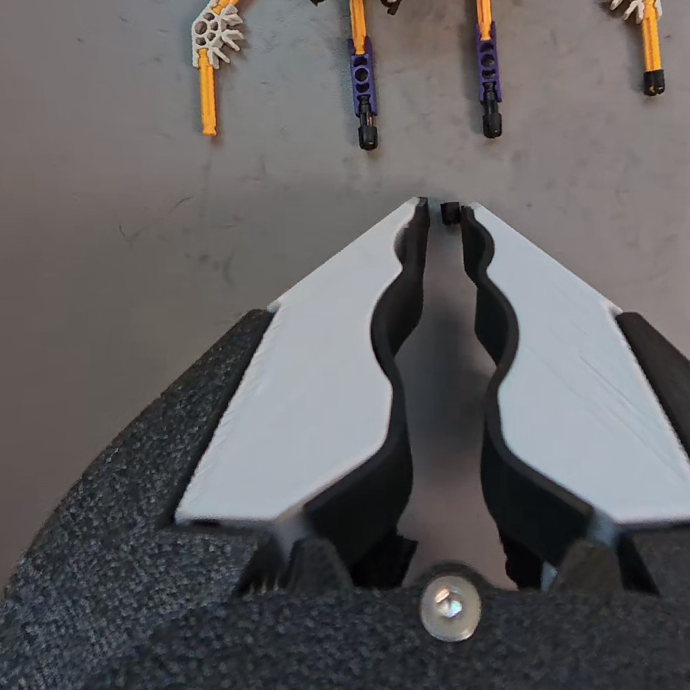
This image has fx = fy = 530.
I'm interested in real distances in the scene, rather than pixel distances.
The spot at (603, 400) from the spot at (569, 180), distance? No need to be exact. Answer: 9 centimetres.
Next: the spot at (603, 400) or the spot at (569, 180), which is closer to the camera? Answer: The spot at (603, 400).
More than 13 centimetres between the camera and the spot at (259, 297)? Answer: Yes.
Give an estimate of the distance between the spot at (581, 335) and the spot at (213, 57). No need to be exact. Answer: 14 centimetres.
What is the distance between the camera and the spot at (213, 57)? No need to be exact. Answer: 16 centimetres.
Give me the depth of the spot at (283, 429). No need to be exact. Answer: 8 centimetres.
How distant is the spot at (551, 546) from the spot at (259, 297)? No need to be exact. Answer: 11 centimetres.
